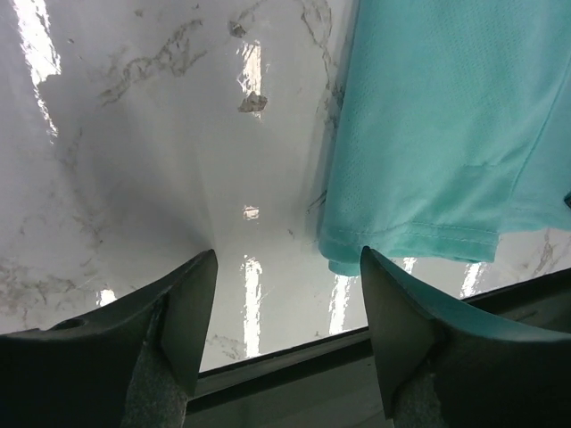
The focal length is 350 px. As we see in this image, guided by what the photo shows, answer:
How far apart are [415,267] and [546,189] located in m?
0.096

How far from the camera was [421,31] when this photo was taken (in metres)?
0.134

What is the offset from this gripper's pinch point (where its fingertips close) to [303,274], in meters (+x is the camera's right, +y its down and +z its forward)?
(0.008, 0.011, 0.030)

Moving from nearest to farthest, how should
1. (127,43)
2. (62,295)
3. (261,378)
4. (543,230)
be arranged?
(127,43)
(62,295)
(261,378)
(543,230)

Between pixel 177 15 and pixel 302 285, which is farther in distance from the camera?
pixel 302 285

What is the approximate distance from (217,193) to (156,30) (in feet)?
0.197

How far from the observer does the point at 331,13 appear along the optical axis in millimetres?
124

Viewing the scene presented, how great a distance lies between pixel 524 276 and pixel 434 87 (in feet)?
0.677

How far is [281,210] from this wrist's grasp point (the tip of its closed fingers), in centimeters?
2.2

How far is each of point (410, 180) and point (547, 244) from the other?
17.7cm

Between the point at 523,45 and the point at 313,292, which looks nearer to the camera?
the point at 523,45

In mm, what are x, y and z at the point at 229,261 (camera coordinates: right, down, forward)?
(-27, 21, 158)

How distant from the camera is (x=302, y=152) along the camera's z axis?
146mm

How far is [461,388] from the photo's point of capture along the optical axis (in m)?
0.062

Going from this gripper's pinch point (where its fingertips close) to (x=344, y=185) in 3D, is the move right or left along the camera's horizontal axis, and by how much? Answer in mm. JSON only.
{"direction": "right", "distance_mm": 25}

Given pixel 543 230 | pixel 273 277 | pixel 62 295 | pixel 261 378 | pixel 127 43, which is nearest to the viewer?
pixel 127 43

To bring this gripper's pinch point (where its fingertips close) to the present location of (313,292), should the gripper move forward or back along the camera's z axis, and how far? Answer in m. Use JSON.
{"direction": "forward", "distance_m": 0.039}

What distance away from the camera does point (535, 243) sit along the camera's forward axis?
10.07 inches

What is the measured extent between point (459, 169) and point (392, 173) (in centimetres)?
4.2

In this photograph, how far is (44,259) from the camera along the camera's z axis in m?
0.126

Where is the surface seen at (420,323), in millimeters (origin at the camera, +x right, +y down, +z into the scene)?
(30, 25, 81)

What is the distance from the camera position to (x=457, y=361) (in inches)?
2.49

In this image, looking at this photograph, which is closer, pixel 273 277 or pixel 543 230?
pixel 273 277

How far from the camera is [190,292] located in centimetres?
11.1

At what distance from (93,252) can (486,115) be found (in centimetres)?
17.6

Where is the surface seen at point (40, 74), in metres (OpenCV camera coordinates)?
(-0.073, -0.041, 0.100)

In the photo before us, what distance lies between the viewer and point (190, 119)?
12.3 cm
